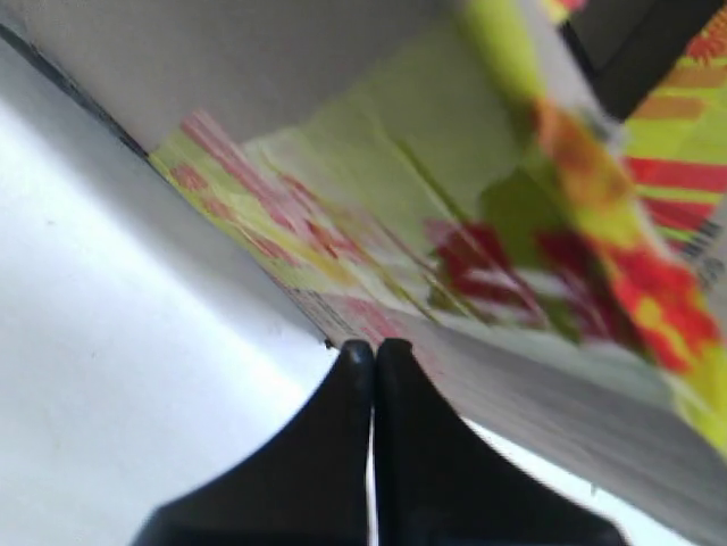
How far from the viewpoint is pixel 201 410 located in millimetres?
243

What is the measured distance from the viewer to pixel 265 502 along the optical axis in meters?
0.059

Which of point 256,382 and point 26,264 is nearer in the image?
point 26,264

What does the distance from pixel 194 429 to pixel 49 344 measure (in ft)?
0.222

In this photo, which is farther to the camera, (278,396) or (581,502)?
(581,502)

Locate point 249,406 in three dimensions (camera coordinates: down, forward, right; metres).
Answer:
(0.070, 0.252, -0.051)

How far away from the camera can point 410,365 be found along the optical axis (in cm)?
10.3

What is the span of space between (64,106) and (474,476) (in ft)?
0.706

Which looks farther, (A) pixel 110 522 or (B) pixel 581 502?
(B) pixel 581 502

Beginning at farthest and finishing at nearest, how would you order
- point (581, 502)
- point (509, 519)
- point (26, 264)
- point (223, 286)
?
point (581, 502) → point (223, 286) → point (26, 264) → point (509, 519)

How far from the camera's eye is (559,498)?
0.062m

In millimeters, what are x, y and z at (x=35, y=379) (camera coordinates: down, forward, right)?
(49, 215, -124)

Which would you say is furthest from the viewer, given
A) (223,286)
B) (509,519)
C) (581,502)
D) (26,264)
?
(581,502)

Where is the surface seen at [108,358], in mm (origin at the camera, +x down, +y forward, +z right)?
(43, 226, -102)

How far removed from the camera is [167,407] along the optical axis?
0.776 feet

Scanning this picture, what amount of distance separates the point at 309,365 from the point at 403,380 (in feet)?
0.573

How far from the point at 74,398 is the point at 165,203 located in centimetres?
8.5

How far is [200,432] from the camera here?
24.3 cm

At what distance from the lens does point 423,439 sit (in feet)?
0.254

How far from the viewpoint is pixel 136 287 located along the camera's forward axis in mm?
231

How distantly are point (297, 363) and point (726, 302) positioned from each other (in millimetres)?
182

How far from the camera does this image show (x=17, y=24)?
0.684ft

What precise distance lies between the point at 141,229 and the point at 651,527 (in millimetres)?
374
